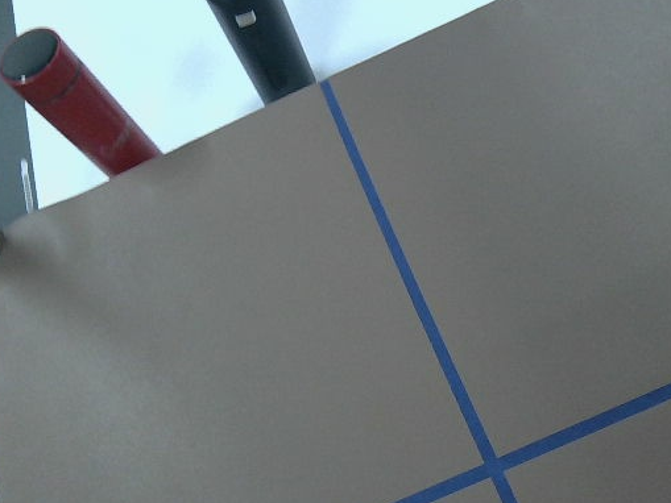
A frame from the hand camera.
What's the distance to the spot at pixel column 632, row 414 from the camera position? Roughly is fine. 43 centimeters.
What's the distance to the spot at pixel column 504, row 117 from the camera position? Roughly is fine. 56 centimeters.
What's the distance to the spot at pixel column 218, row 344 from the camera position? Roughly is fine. 54 centimeters.
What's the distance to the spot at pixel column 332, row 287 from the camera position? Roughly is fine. 53 centimeters.
